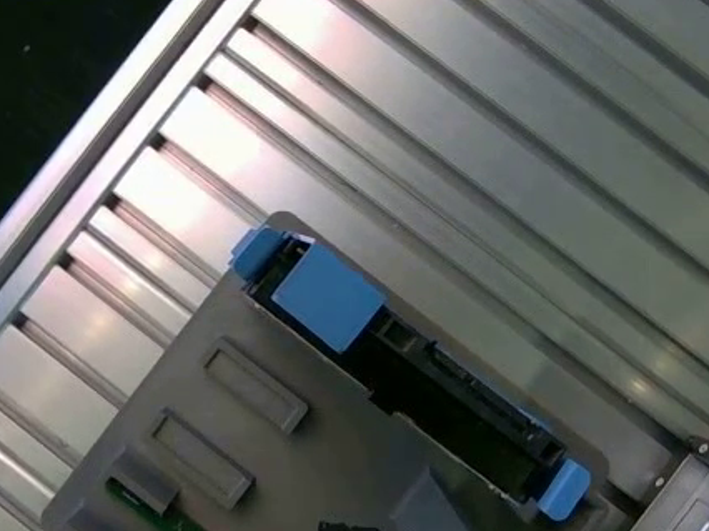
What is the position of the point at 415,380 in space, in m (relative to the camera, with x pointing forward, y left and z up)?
(0.190, -0.017, -0.033)

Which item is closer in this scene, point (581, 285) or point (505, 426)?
point (505, 426)

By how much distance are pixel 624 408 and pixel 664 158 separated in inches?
5.17

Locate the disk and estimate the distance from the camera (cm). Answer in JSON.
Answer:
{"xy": [450, 397], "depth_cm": 19.0}

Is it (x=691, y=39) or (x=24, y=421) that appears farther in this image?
(x=691, y=39)

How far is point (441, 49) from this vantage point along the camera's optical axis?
348 mm

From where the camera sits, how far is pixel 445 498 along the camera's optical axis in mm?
272

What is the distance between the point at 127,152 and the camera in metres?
0.337

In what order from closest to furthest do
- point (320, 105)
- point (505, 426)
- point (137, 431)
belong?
point (505, 426) → point (137, 431) → point (320, 105)

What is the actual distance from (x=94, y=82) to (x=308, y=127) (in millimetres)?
956

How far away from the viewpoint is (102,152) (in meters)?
0.341

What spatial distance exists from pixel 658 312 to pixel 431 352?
8.10 inches

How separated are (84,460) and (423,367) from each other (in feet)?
0.716

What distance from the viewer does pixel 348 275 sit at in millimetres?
179

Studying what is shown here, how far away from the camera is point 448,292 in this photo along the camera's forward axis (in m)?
0.343

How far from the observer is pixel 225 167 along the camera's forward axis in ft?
1.116

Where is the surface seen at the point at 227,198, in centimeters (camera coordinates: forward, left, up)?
(34.0, 6.6, 3.5)

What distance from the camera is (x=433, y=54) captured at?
34.8 cm
